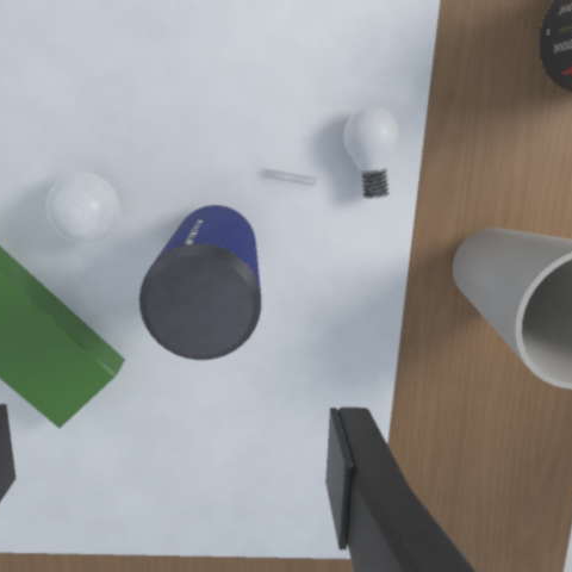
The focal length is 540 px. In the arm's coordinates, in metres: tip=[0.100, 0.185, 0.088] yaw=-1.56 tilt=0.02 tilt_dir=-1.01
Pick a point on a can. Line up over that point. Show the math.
Can: pixel (204, 286)
Spot straight below the gripper: (204, 302)
Offset right in the picture ≈ 0.000 m
Offset up in the picture ≈ 0.007 m
Picture right, in the arm's axes = (cos(yaw), sin(yaw)) = (cos(-1.56), sin(-1.56)) = (0.011, -1.000)
Picture up, in the arm's axes = (-sin(yaw), cos(yaw)) = (1.000, 0.011)
Move = offset right · picture right + offset up · picture up = 0.000 · (0.011, -1.000) + 0.007 · (1.000, 0.011) = (0.007, 0.000) m
Goal = tip + move = (0.100, 0.185) + (0.007, 0.000) = (0.107, 0.185) m
Distance to move = √(0.007² + 0.000²) = 0.007 m
Lined up to begin with (within 0.02 m)? 0.007 < 0.02, so yes
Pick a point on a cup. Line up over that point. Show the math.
Cup: pixel (563, 310)
Spot straight below the gripper: (204, 302)
Offset right in the picture ≈ 0.206 m
Offset up in the picture ≈ -0.029 m
Picture right, in the arm's axes = (cos(yaw), sin(yaw)) = (cos(-1.56), sin(-1.56)) = (0.011, -1.000)
Picture up, in the arm's axes = (-sin(yaw), cos(yaw)) = (1.000, 0.011)
Move = offset right · picture right + offset up · picture up = 0.206 · (0.011, -1.000) + (-0.029) · (1.000, 0.011) = (-0.027, -0.206) m
Goal = tip + move = (0.100, 0.185) + (-0.027, -0.206) = (0.073, -0.021) m
Distance to move = √((-0.027)² + (-0.206)²) = 0.208 m
Lined up to begin with (within 0.02 m)? 0.208 ≥ 0.02, so no
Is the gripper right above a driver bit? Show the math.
Driver bit: pixel (290, 176)
Spot straight below the gripper: (204, 302)
Offset right in the picture ≈ 0.045 m
Offset up in the picture ≈ 0.043 m
Picture right, in the arm's axes = (cos(yaw), sin(yaw)) = (cos(-1.56), sin(-1.56)) = (0.011, -1.000)
Picture up, in the arm's axes = (-sin(yaw), cos(yaw)) = (1.000, 0.011)
Move = offset right · picture right + offset up · picture up = 0.045 · (0.011, -1.000) + 0.043 · (1.000, 0.011) = (0.043, -0.045) m
Goal = tip + move = (0.100, 0.185) + (0.043, -0.045) = (0.143, 0.140) m
Distance to move = √(0.043² + (-0.045)²) = 0.062 m
Lined up (within 0.02 m)? 0.062 ≥ 0.02, so no
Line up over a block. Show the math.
Block: pixel (11, 323)
Spot straight below the gripper: (204, 302)
Offset right in the picture ≈ -0.131 m
Offset up in the picture ≈ -0.048 m
Picture right, in the arm's axes = (cos(yaw), sin(yaw)) = (cos(-1.56), sin(-1.56)) = (0.011, -1.000)
Picture up, in the arm's axes = (-sin(yaw), cos(yaw)) = (1.000, 0.011)
Move = offset right · picture right + offset up · picture up = -0.131 · (0.011, -1.000) + (-0.048) · (1.000, 0.011) = (-0.049, 0.130) m
Goal = tip + move = (0.100, 0.185) + (-0.049, 0.130) = (0.051, 0.315) m
Distance to move = √((-0.049)² + 0.130²) = 0.139 m
Lined up to begin with (within 0.02 m)? 0.139 ≥ 0.02, so no
